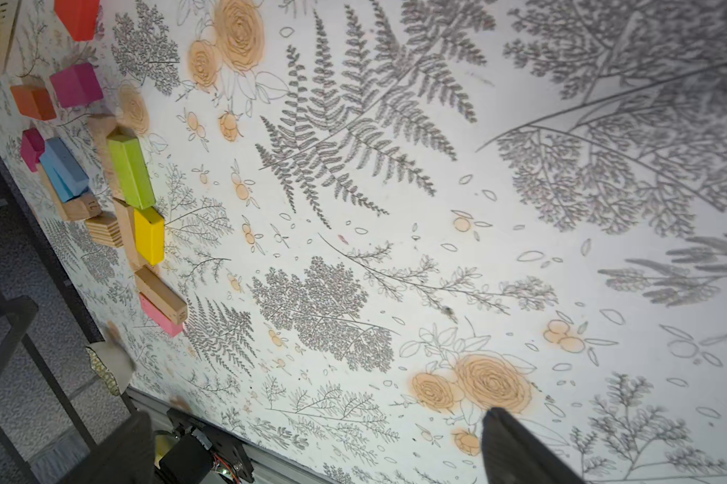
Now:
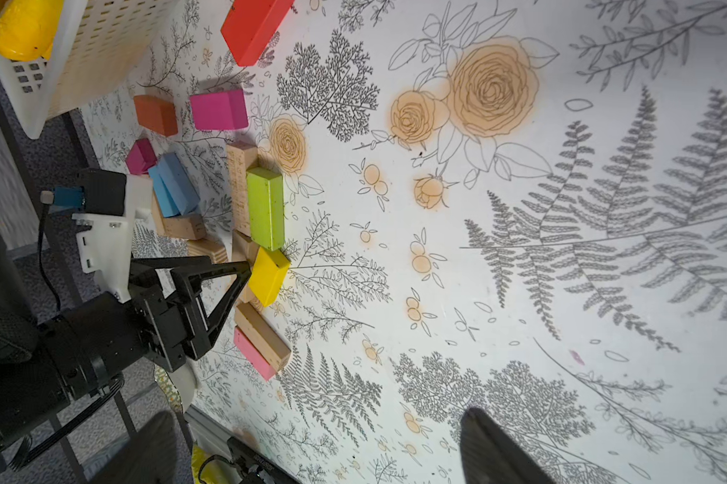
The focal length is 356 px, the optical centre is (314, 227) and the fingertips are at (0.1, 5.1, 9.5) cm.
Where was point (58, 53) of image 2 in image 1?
out of view
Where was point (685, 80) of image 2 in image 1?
[331, 1]
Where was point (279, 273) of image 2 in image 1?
[154, 230]
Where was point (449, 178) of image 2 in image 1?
[237, 111]
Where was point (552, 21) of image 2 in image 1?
out of view
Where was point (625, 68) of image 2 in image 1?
out of view
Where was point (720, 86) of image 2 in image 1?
[348, 2]
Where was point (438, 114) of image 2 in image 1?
[216, 58]
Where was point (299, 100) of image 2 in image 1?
[131, 65]
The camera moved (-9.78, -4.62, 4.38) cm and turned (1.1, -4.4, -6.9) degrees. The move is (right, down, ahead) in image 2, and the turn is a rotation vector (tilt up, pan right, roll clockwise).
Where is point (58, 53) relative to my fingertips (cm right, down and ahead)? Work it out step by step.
Match in image 1: out of view, so can't triangulate
Depth ≈ 23.3 cm
Right of the camera ≈ -16.8 cm
Down from the camera ≈ -10.7 cm
Offset = (right, down, depth) - fingertips = (-16.8, -10.7, 23.3) - (0.1, 5.1, 9.5) = (-16.9, -15.8, 13.8) cm
Would closing now pinch that exact spot? no
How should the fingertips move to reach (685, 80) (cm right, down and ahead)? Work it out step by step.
Match in image 1: (331, 1)
Lens distortion: small
Corrected for the turn = (331, 1) rotated by (-1.1, 4.4, 6.9) degrees = (385, 14)
Disparity in x = 385 - 685 = -300 px
Pixels from centre = 385 - 314 = 71 px
Depth = (focal length * move right - pixels from centre * move ahead) / disparity = (356 * (-9.78) - 71 * 4.38) / (-300) = (-3481.68 - 310.98) / (-300) = -3792.66 / (-300) = 12.6 cm
Right of the camera ≈ 13.2 cm
Down from the camera ≈ -4.9 cm
Offset = (right, down, depth) - fingertips = (13.2, -4.9, 12.6) - (0.1, 5.1, 9.5) = (13.1, -10.0, 3.1) cm
Would closing now pinch that exact spot? no
